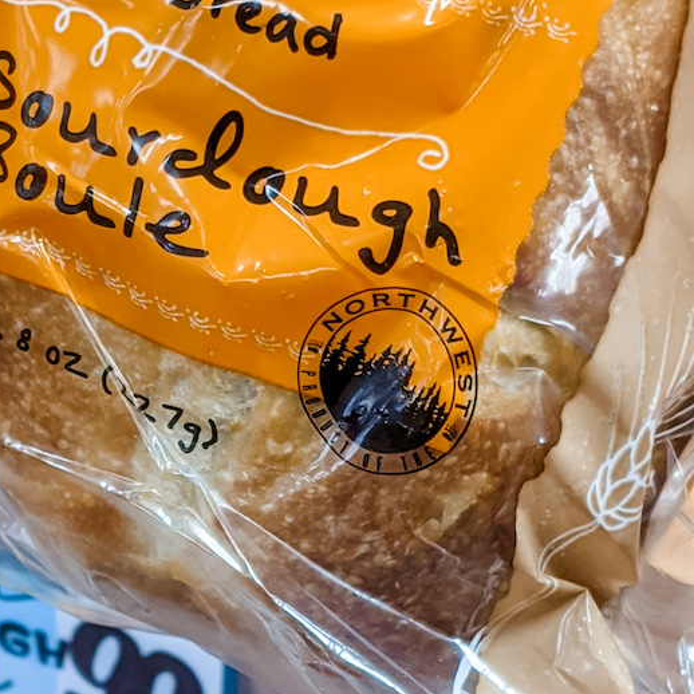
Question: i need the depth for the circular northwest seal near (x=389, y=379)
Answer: 0.289 metres

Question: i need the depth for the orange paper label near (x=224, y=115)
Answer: 0.292 metres

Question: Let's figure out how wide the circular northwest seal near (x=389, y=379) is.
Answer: 0.032 metres

